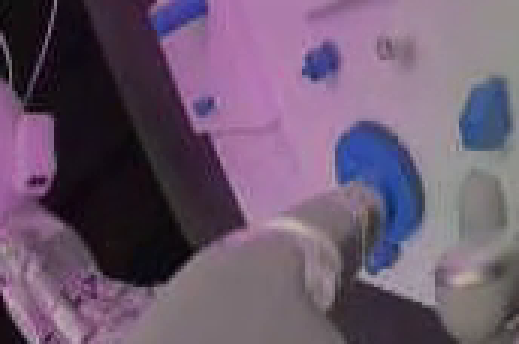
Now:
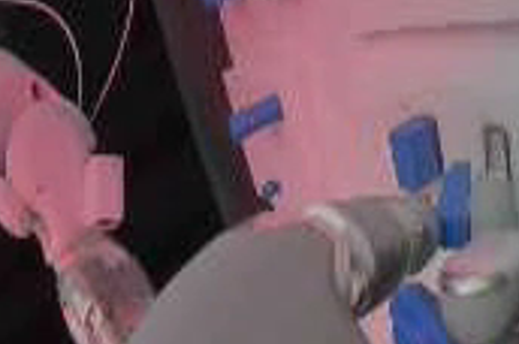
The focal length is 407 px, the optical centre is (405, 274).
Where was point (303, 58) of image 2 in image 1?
out of view
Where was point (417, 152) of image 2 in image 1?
out of view
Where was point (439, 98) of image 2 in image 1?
out of view
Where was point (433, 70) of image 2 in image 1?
out of view
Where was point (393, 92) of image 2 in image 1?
out of view
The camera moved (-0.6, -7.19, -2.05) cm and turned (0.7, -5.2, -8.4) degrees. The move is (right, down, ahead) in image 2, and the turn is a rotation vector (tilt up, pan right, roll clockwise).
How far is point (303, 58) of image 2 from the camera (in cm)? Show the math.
Match in image 1: out of view, so can't triangulate
Estimated depth ≈ 23.4 cm
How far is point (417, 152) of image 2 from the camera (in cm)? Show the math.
Match in image 1: out of view, so can't triangulate
Estimated depth ≈ 16.2 cm
